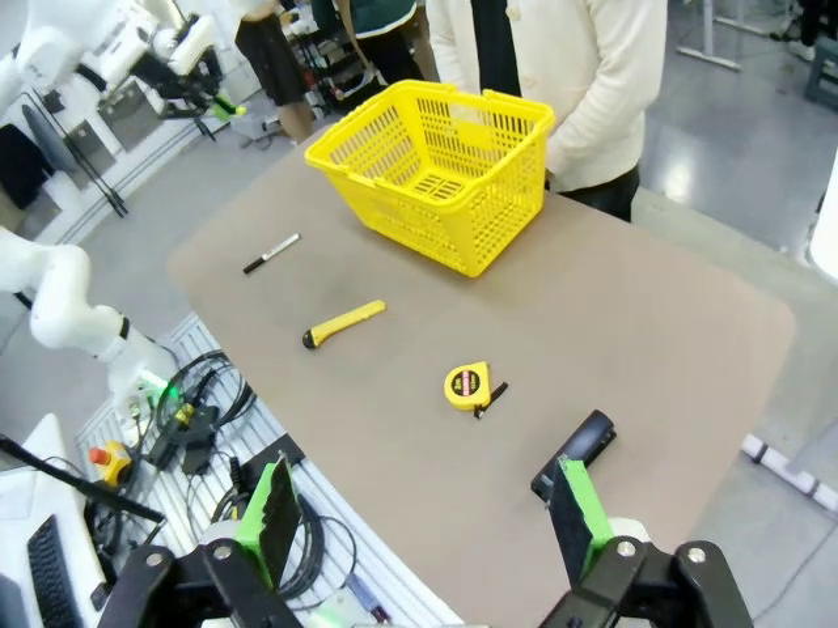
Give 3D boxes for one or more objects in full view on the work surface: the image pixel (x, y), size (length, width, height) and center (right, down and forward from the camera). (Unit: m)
1. black stapler: [596, 432], [0.112, 0.036, 0.055], [0.175, 0.165, 0.499] m

